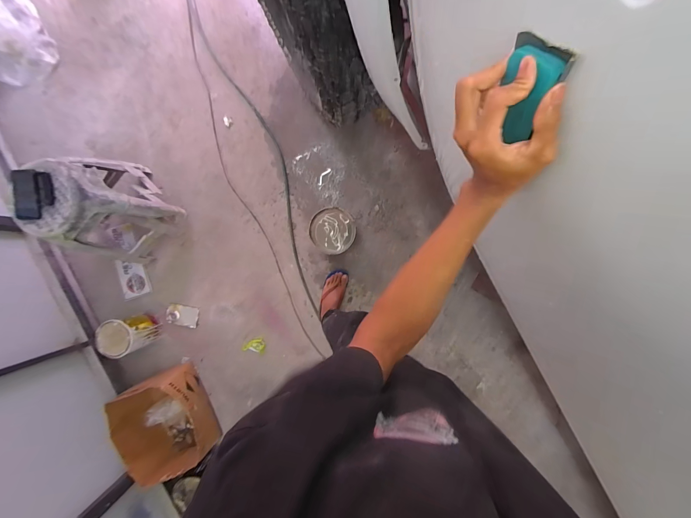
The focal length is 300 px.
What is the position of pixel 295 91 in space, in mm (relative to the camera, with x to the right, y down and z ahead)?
(-254, -851, 1528)

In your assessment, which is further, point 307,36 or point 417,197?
point 417,197

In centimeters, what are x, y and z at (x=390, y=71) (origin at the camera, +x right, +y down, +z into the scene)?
(9.4, -39.2, 63.0)

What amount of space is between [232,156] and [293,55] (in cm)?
55.0

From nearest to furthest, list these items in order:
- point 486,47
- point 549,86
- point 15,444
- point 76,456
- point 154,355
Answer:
1. point 549,86
2. point 486,47
3. point 15,444
4. point 76,456
5. point 154,355

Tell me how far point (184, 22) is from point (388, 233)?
57.78 inches

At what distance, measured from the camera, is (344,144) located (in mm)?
1479

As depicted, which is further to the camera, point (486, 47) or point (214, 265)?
point (214, 265)

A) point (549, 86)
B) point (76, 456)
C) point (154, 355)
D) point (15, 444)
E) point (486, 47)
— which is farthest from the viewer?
point (154, 355)

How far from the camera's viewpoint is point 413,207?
1467 mm

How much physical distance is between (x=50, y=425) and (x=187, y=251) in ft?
2.811

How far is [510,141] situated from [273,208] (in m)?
1.348

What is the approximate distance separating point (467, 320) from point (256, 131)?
141.4cm

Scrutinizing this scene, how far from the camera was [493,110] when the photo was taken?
278mm

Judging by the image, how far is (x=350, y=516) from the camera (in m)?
0.190

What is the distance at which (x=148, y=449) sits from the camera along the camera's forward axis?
1.453m

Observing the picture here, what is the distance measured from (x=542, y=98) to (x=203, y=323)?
167.2 cm

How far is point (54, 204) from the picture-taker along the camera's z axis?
1075mm

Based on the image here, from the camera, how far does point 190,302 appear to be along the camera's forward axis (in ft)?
5.177

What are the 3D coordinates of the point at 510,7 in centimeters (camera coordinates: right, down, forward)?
(19.9, -30.4, 36.5)

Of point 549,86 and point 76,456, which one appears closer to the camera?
point 549,86

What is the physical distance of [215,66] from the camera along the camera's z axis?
152.6 centimetres

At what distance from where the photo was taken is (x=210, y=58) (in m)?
1.527
